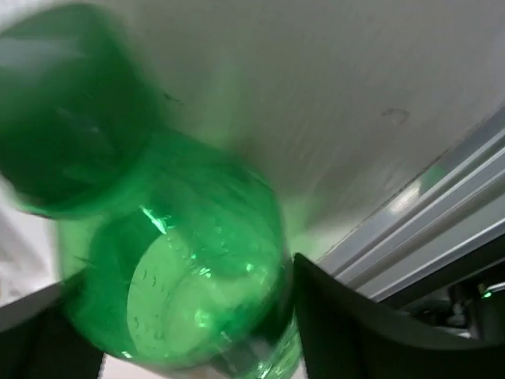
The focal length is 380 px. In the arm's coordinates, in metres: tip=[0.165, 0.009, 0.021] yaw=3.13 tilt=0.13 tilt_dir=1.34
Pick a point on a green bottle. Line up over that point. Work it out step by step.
Green bottle: at (173, 250)
Spot straight below the gripper: (207, 225)
Offset right in the picture ≈ -0.006 m
Offset up in the picture ≈ 0.046 m (measured parallel to the ground, though from here the point appears below the landing spot)
Picture right, in the arm's axes = (cos(yaw), sin(yaw)) = (cos(3.13), sin(3.13)) = (-1.000, 0.012)
Picture up, in the arm's axes = (-sin(yaw), cos(yaw)) = (-0.012, -1.000)
Move = offset right * picture right + offset up * picture up = -0.006 * (-1.000, 0.012) + 0.046 * (-0.012, -1.000) = (0.005, -0.046) m
Goal = tip + move = (0.165, 0.009) + (0.005, -0.046) = (0.170, -0.037) m
Distance to move = sqrt(0.005^2 + (-0.046)^2) = 0.046 m
Lined up before the move (within 0.02 m)? 0.046 >= 0.02, so no
